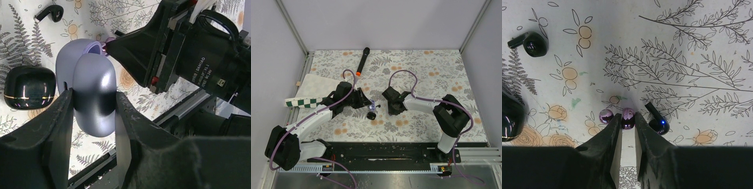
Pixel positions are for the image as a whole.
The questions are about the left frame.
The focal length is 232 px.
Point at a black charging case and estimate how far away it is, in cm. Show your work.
Position in the image: (29, 88)
Edges: (28, 109), (31, 66)
Size in pixels = √((31 − 28)² + (109 − 66)²) = 43 px
Physical size ≈ 4.3 cm
Distance = focal length × physical size / size in pixels = 232 × 4.3 / 43 = 23.2 cm
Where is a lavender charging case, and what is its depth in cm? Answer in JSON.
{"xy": [96, 80], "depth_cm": 13.4}
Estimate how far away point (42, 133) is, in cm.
8.0
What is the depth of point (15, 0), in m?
0.22
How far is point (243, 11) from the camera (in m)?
0.64
